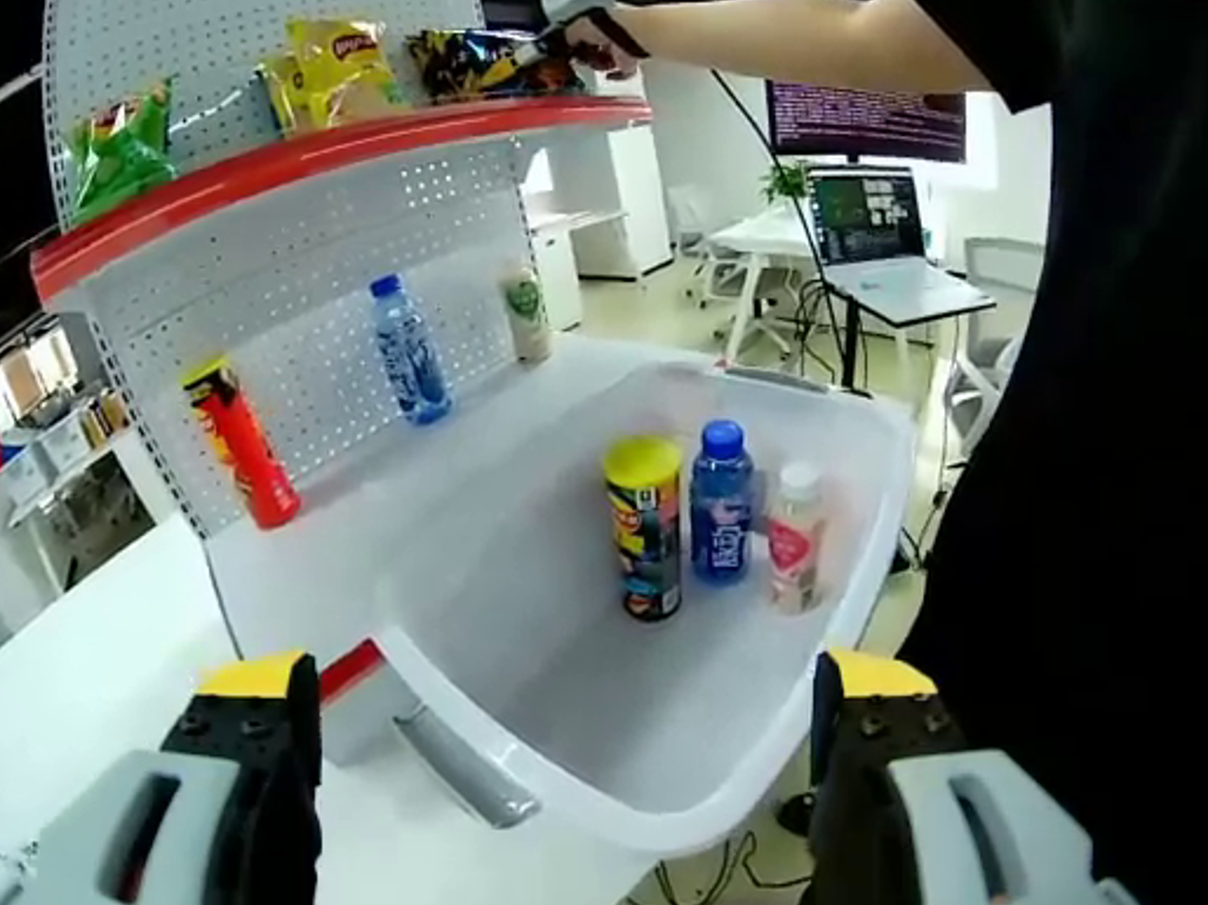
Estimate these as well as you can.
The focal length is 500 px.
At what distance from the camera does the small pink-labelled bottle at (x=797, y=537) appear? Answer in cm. 42.2 centimetres
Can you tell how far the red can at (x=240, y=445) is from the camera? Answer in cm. 46.7 centimetres
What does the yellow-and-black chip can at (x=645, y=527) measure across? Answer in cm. 6.4 centimetres
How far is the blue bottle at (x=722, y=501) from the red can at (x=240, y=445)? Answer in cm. 51.5 centimetres
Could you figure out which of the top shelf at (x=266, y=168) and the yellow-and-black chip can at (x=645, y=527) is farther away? the yellow-and-black chip can
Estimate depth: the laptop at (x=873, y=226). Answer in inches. 34.5 inches
